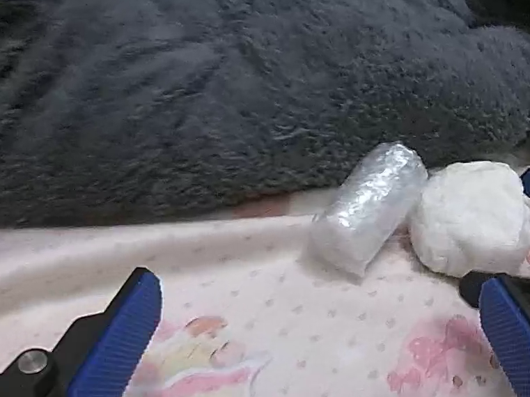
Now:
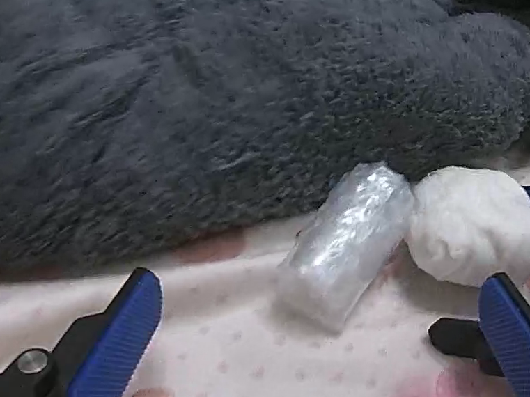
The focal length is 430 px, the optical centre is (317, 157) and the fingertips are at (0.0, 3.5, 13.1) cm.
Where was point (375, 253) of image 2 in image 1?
[391, 212]
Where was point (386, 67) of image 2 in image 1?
[412, 68]
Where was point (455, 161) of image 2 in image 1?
[467, 154]
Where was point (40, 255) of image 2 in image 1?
[121, 203]
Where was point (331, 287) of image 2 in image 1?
[354, 239]
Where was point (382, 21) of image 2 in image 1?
[409, 30]
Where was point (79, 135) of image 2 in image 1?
[164, 106]
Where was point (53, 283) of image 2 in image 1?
[127, 228]
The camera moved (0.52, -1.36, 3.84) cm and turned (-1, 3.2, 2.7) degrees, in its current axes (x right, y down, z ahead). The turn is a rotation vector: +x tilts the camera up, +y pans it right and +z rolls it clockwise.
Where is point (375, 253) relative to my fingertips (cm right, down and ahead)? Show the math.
In image 1: (391, 212)
Lens distortion: small
Corrected for the turn = (391, 212) rotated by (1, -3.2, -2.7) degrees = (369, 201)
Disparity in y = 201 - 253 = -52 px
Pixels from centre = 201 - 157 = 44 px
Depth = (focal length * move down - pixels from centre * move ahead) / disparity = (430 * (-1.36) - 44 * 3.84) / (-52) = (-584.8 - 168.96) / (-52) = -753.76 / (-52) = 14.5 cm
Right of the camera = (x - centre x) * depth / focal length = (375 - 317) * 14.5 / 430 = 2.0 cm
Down from the camera = (y - centre y) * depth / focal length = (253 - 157) * 14.5 / 430 = 3.2 cm
From the fingertips = (right, down, depth) - fingertips = (2.0, 3.2, 14.5) - (0.0, 3.5, 13.1) = (2.0, -0.3, 1.4) cm
Would closing now pinch that exact spot? maybe
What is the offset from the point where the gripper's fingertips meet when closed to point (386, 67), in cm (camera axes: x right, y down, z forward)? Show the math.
In image 1: (412, 68)
Lens distortion: too large to triangulate
Depth by eye ≈ 17.3 cm
Right of the camera = (x - centre x) * depth / focal length = (386 - 317) * 17.3 / 430 = 2.8 cm
Down from the camera = (y - centre y) * depth / focal length = (67 - 157) * 17.3 / 430 = -3.6 cm
From the fingertips = (right, down, depth) - fingertips = (2.8, -3.6, 17.3) - (0.0, 3.5, 13.1) = (2.8, -7.1, 4.2) cm
Would closing now pinch that exact spot? no
